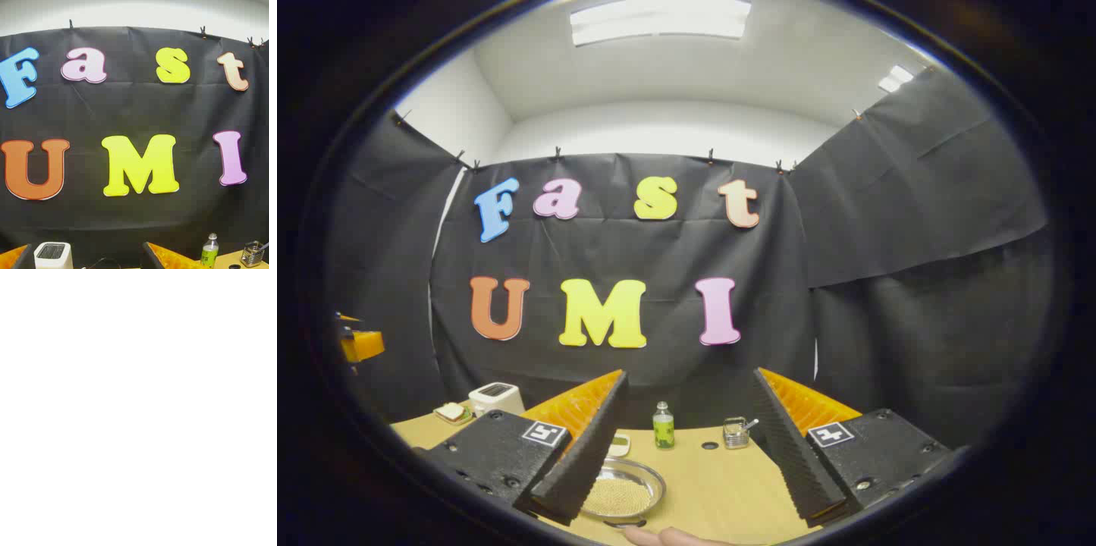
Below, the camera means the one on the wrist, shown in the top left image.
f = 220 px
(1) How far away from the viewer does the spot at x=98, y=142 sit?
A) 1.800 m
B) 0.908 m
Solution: B
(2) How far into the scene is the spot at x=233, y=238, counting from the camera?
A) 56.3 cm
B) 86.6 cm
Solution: B
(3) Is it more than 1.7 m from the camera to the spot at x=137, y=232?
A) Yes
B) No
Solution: B
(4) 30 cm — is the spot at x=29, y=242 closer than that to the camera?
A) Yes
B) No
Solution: B
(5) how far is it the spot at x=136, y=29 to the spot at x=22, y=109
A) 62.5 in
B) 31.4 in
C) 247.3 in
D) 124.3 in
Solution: B
